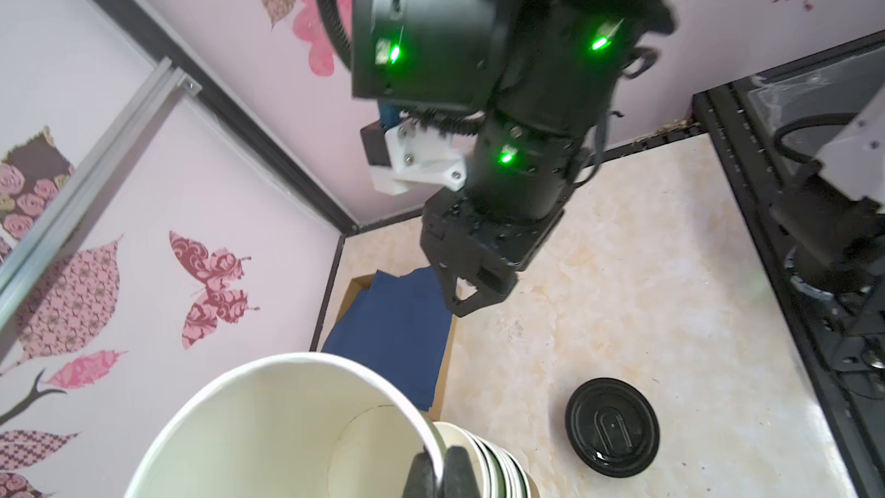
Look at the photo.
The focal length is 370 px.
The span of the black lid located at (611,418) from edge to edge is 9 cm.
From the look of it, the black lid located at (611,418) is 40 cm from the camera.
